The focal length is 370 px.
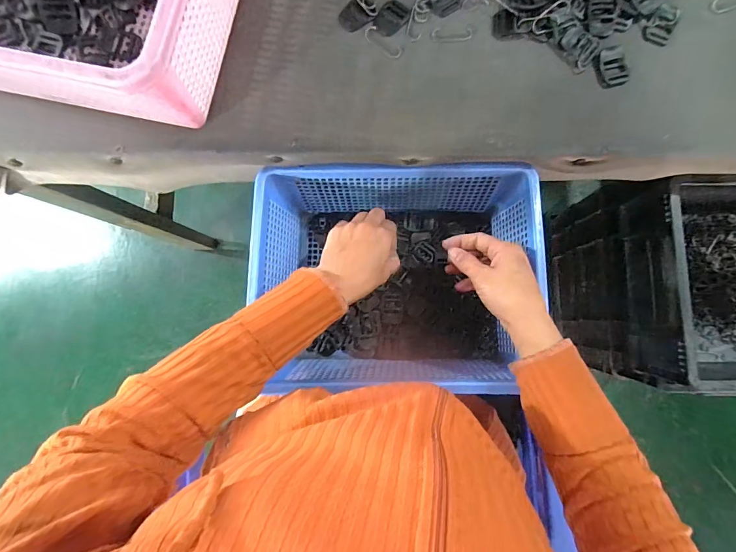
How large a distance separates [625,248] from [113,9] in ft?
2.30

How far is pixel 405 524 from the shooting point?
175mm

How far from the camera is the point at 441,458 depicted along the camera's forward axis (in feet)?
0.71

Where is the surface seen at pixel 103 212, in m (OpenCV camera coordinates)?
(-0.459, -0.111, 0.669)

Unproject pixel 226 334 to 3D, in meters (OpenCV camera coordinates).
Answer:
(-0.118, 0.048, 0.319)

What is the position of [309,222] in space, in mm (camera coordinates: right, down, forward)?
(-77, -72, 497)

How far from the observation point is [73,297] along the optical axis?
43.67 inches

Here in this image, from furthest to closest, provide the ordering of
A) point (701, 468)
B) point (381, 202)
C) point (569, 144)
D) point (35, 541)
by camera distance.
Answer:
1. point (701, 468)
2. point (381, 202)
3. point (569, 144)
4. point (35, 541)

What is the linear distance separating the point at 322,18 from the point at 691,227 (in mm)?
569

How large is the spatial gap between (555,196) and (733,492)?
3.105ft

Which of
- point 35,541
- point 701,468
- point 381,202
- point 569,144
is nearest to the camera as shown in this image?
point 35,541

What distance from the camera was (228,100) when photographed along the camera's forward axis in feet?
1.27

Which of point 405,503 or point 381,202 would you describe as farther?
point 381,202

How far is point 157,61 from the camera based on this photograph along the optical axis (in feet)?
0.85

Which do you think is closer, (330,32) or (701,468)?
(330,32)

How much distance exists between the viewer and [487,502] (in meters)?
0.20

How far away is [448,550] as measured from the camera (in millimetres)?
164

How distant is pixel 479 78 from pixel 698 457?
4.060 ft

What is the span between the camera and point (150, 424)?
27.7 centimetres

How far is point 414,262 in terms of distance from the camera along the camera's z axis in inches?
18.52

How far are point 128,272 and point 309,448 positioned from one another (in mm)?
1068

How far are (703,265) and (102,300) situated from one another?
136.7 centimetres

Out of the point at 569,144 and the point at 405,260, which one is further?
the point at 405,260
